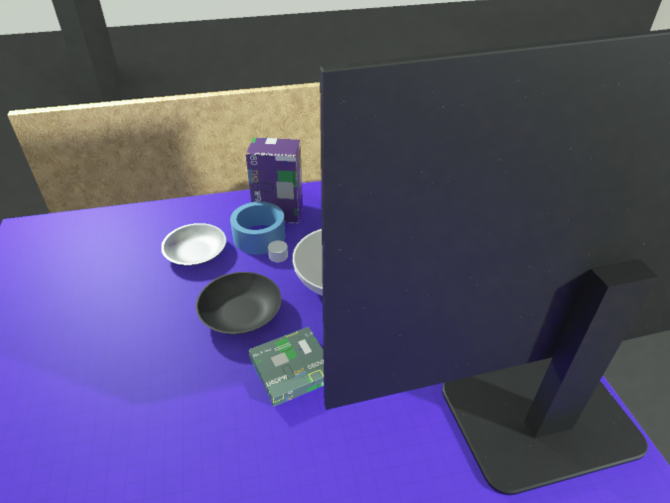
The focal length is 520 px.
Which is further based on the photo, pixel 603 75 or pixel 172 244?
pixel 172 244

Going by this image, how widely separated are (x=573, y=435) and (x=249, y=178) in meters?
0.656

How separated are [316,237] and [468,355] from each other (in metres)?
0.429

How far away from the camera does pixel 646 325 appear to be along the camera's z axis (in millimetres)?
614

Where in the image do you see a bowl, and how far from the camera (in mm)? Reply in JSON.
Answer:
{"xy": [238, 303], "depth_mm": 850}

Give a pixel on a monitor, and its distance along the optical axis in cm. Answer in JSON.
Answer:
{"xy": [518, 234], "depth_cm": 45.1}

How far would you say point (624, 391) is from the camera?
5.886ft

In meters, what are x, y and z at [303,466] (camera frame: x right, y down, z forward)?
(-0.040, 0.267, 0.647)

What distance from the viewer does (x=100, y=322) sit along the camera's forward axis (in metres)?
0.820

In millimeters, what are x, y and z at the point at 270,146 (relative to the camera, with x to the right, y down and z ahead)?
(-118, -192, 946)

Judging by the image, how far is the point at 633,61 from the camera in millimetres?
367

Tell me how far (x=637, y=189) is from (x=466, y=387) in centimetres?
37.0

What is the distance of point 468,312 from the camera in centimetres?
50.4

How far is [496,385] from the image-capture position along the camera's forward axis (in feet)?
2.390

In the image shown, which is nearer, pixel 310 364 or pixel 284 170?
pixel 310 364

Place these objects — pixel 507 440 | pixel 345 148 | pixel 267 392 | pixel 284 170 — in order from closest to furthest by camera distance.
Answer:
1. pixel 345 148
2. pixel 507 440
3. pixel 267 392
4. pixel 284 170

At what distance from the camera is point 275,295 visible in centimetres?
84.2

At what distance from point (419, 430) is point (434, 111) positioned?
18.58 inches

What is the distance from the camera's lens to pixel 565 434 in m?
0.674

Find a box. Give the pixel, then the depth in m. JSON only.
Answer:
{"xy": [289, 365], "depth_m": 0.736}
